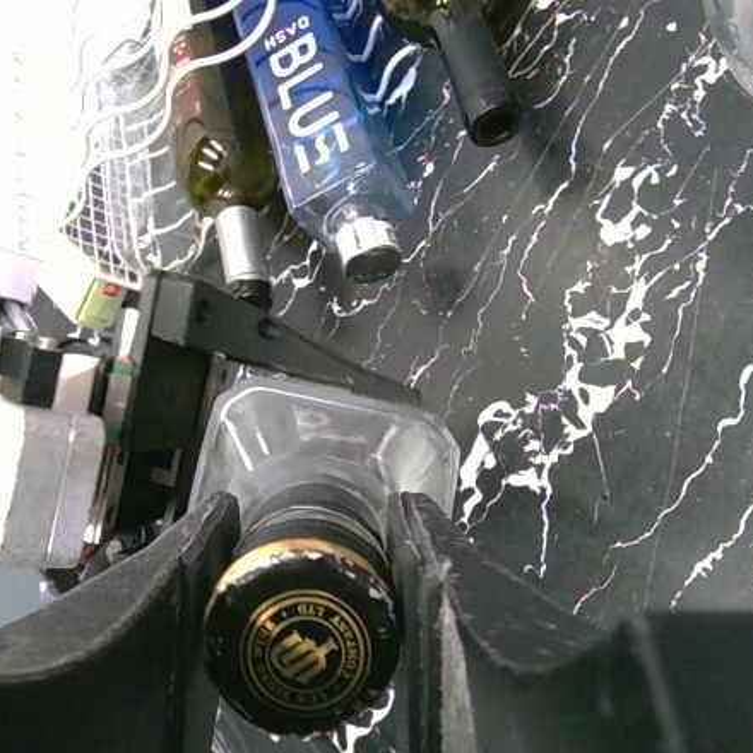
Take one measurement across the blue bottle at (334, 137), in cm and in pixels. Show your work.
Actual size ~ 6.2 cm
Edges: (278, 160), (381, 119)
Apparent size = sqrt((381 - 278)**2 + (160 - 119)**2) = 111 px
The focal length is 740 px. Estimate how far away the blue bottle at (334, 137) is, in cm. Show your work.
Depth = focal length * actual size / apparent size = 740 * 6.2 / 111 = 41.3 cm
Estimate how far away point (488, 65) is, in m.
0.366
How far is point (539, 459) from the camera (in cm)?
36.7
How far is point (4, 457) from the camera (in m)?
0.186
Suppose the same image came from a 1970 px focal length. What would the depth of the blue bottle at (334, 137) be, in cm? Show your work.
Depth = focal length * actual size / apparent size = 1970 * 6.2 / 111 = 110.0 cm
